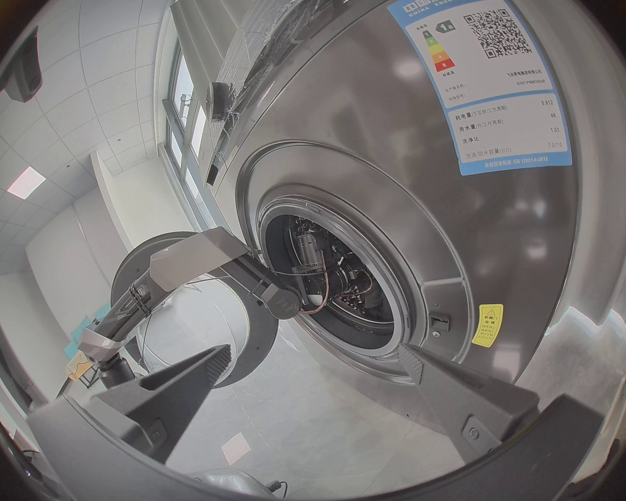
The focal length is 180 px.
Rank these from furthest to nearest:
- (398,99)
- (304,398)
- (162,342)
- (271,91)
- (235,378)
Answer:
1. (304,398)
2. (235,378)
3. (162,342)
4. (271,91)
5. (398,99)

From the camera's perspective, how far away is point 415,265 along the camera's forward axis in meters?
0.144

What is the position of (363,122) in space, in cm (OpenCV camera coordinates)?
(3.4, -8.6, 10.4)

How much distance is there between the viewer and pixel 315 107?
0.120 m

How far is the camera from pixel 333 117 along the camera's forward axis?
0.116 meters

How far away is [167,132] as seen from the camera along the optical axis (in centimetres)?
230.2

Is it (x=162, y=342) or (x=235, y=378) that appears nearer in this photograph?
(x=162, y=342)

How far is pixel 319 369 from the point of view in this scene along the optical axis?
0.638 meters

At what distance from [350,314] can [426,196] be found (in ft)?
1.218

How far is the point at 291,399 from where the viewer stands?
1.807 feet

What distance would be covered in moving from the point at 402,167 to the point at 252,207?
0.895 feet

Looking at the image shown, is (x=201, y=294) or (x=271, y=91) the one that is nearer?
(x=271, y=91)

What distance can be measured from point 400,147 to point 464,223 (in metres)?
0.062

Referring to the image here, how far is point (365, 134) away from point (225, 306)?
423mm

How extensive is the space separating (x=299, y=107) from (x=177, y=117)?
3.119 m

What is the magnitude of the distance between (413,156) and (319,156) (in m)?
0.083

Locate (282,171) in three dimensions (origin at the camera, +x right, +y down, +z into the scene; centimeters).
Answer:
(-3.7, -9.4, 20.4)

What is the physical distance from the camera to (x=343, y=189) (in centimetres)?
15.7

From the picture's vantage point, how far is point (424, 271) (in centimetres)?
13.9

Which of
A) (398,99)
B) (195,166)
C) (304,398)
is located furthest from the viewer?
(195,166)

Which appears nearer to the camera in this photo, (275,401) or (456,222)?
(456,222)

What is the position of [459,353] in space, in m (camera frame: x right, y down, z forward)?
(0.154, 0.107, 0.140)

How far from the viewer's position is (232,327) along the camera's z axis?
1.290ft
